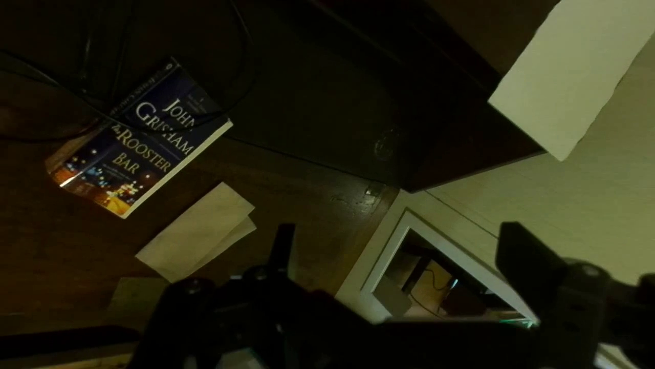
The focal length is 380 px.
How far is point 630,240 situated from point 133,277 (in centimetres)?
106.8

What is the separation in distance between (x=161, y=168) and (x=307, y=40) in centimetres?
27.4

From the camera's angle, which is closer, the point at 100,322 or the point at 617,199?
the point at 100,322

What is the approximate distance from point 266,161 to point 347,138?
0.161m

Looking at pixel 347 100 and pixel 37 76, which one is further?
pixel 347 100

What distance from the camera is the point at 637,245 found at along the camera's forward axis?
0.886 m

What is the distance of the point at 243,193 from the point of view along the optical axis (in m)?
0.619

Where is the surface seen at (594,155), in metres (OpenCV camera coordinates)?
(0.665, -0.078, 0.944)

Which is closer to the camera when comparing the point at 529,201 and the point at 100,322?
the point at 100,322

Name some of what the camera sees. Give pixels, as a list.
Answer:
- thin black cord (62, 87)

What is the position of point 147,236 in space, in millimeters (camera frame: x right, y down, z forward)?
(-274, 74, 563)

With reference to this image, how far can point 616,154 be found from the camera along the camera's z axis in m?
0.911

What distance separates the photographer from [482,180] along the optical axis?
3.750ft

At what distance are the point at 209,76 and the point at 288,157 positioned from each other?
19.0cm

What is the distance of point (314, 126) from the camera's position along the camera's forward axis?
633 mm

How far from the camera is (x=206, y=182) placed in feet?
1.874

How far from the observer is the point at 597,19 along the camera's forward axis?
473 mm

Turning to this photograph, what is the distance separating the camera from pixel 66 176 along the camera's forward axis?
0.422 m
